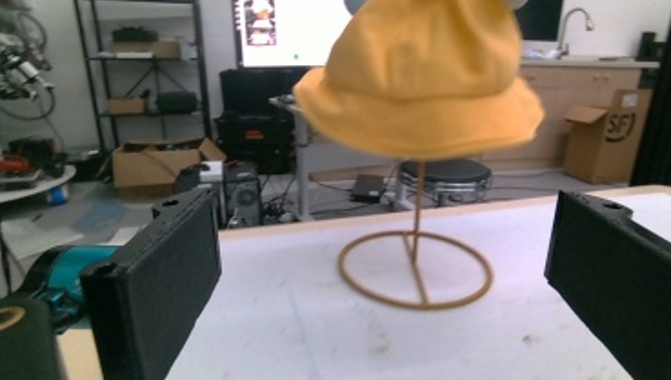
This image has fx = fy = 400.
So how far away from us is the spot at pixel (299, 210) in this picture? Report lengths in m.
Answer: 2.01 metres
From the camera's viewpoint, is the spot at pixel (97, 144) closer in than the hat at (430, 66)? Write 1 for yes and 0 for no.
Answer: 0
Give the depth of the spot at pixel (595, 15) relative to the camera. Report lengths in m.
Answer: 3.25 metres
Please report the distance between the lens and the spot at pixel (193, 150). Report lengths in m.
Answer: 2.41 metres
